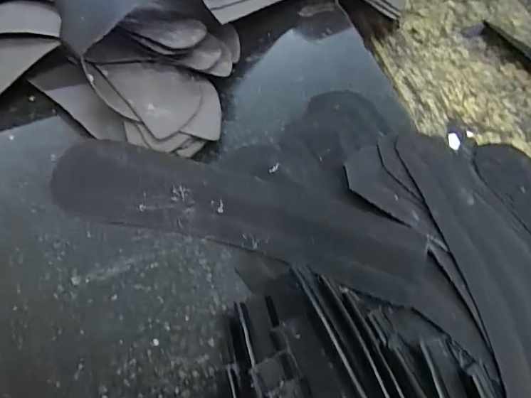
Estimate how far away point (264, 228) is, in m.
0.184
